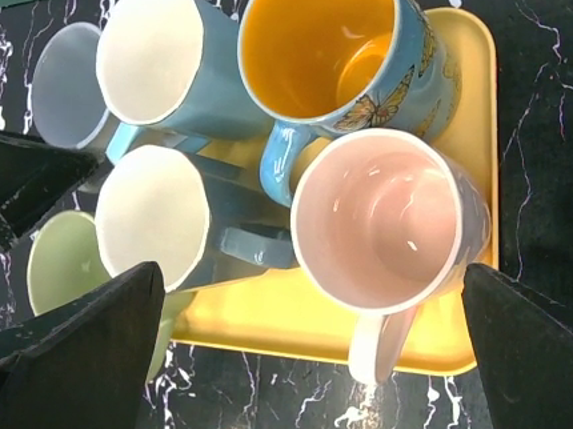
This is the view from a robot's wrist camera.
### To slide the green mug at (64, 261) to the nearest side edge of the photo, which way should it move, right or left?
left

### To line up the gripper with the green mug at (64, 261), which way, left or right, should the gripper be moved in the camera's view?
left

